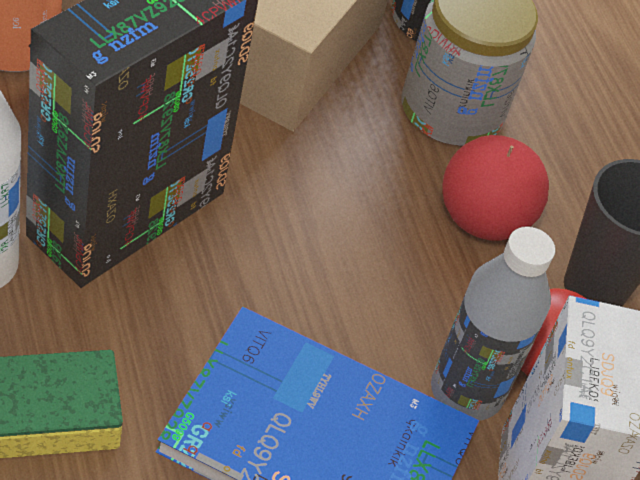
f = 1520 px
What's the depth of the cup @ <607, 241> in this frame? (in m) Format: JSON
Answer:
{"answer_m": 1.090}
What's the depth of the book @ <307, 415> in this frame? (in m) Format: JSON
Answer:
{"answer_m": 1.043}
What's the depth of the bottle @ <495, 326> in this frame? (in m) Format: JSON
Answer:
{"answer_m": 0.995}
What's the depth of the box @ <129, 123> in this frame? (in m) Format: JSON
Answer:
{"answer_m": 0.993}
